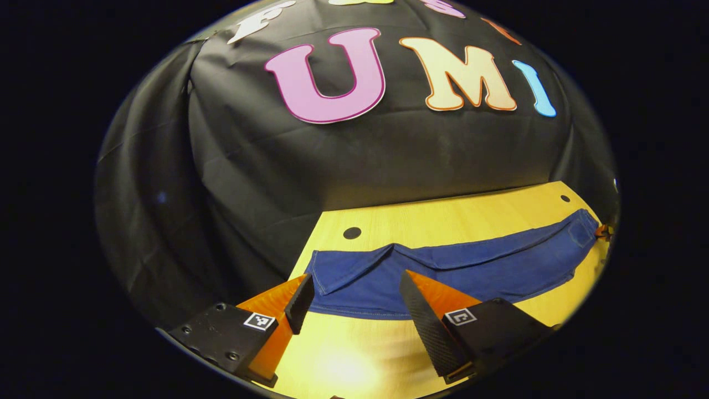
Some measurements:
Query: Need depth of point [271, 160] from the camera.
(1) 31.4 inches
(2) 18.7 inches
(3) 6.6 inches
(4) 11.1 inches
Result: (2) 18.7 inches
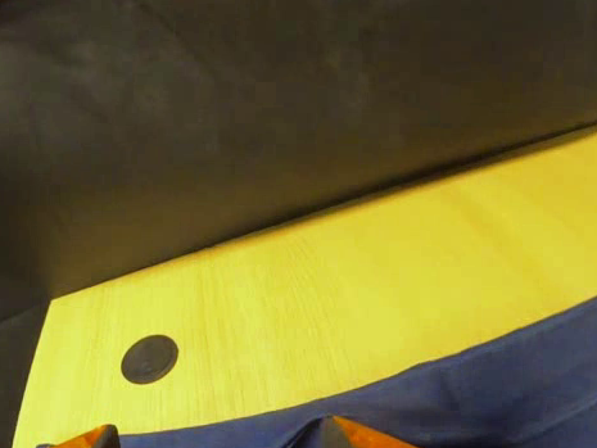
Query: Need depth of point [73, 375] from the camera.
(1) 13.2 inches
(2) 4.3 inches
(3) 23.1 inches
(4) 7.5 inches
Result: (1) 13.2 inches
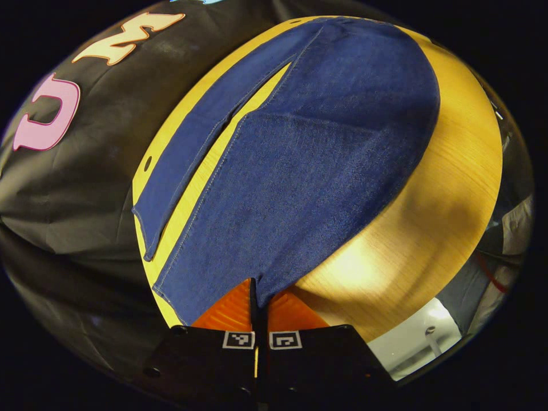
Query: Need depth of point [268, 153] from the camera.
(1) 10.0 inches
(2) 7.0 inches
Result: (2) 7.0 inches
